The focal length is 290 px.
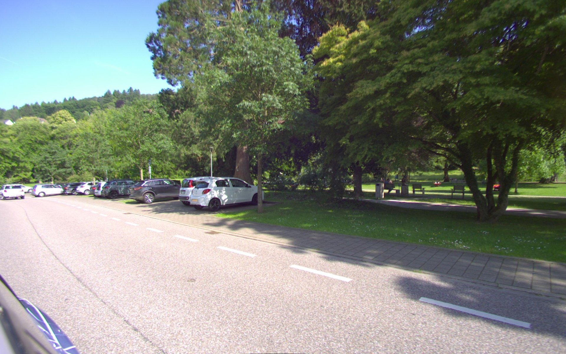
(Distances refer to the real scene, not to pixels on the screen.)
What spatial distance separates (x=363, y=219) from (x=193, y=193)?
784cm

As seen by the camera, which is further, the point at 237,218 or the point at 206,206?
the point at 206,206

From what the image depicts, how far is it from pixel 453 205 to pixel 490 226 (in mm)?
7234

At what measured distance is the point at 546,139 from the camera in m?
7.40

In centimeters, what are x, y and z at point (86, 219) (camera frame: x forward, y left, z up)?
(1233, 806, -178)

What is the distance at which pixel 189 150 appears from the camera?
1065 inches

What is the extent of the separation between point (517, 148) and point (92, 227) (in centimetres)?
1372

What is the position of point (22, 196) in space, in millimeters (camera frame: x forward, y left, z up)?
(30505, 26556, -2033)

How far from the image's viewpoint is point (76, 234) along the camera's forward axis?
28.6 ft

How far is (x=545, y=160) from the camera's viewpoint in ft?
94.9

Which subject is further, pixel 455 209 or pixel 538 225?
pixel 455 209

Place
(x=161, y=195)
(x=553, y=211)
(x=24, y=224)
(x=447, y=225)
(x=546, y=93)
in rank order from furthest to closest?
(x=161, y=195) > (x=553, y=211) > (x=24, y=224) > (x=447, y=225) > (x=546, y=93)

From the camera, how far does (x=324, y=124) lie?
1146 centimetres

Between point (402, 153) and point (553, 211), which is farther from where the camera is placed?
point (553, 211)

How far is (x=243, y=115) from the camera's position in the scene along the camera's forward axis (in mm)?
10078

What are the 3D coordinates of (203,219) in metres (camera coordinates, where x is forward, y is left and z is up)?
(10.93, 2.78, -1.59)

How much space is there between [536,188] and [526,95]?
42.5m

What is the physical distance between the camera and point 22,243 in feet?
24.5

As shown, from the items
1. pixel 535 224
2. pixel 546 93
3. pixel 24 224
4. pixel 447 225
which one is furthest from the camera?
pixel 24 224

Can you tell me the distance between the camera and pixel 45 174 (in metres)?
40.4

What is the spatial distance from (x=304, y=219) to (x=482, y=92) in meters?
5.99

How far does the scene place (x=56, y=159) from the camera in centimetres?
4086

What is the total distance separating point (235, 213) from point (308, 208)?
10.6 feet
